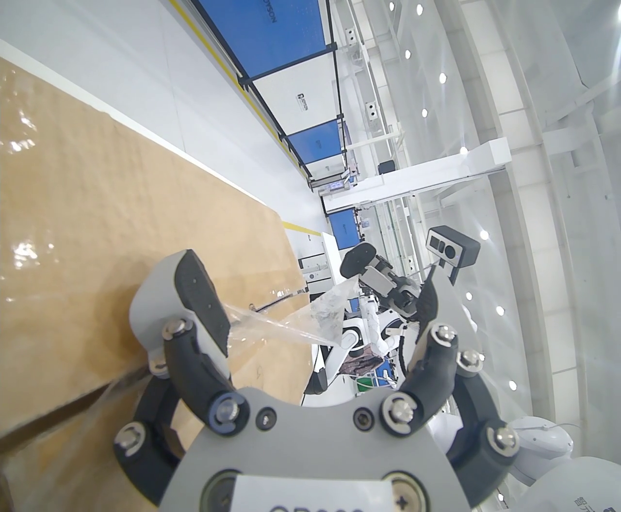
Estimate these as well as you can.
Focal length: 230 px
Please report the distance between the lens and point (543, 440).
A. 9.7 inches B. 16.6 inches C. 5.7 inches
B
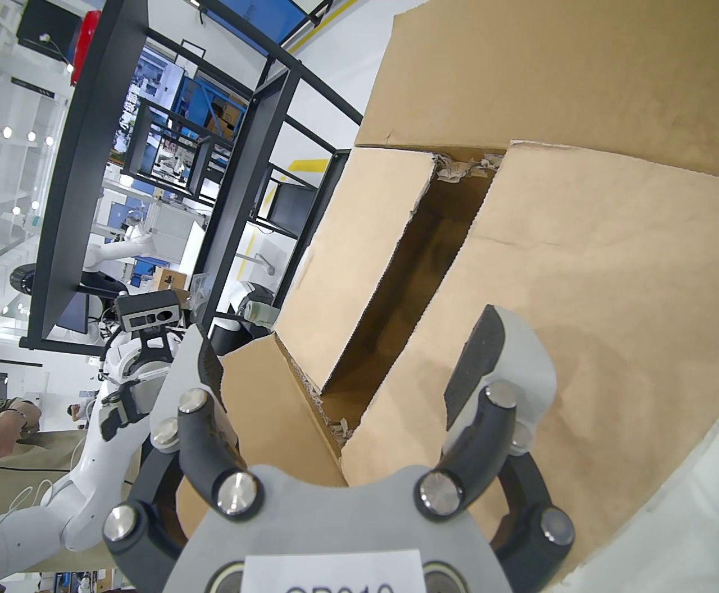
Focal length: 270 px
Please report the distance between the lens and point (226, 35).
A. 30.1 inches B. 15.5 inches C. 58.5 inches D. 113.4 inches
D
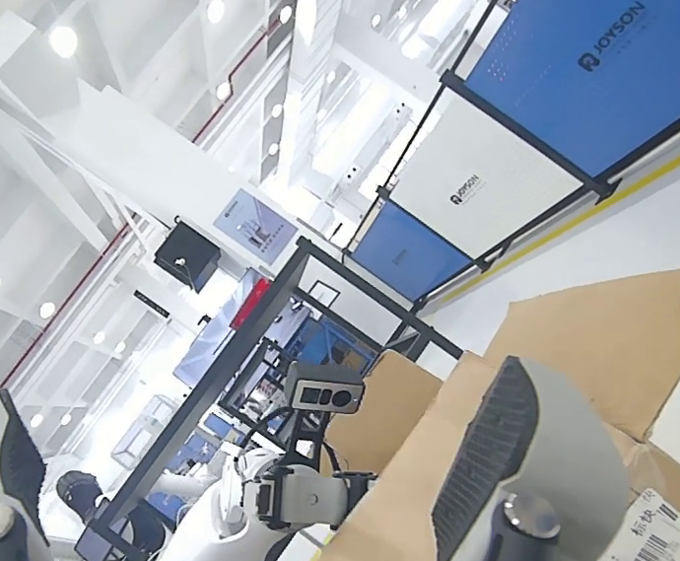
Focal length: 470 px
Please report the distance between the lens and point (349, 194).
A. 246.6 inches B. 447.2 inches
A
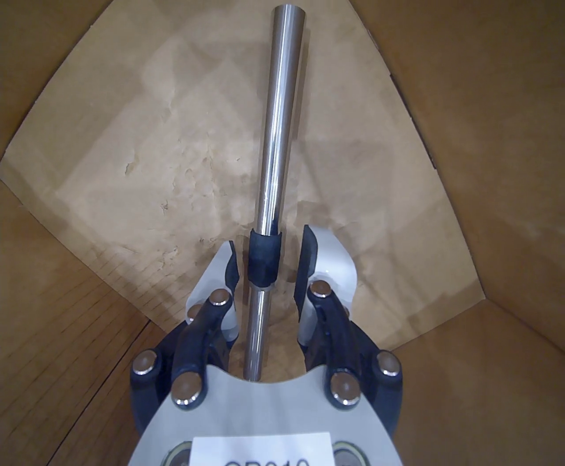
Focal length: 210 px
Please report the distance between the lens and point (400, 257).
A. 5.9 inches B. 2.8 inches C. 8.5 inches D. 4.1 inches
A
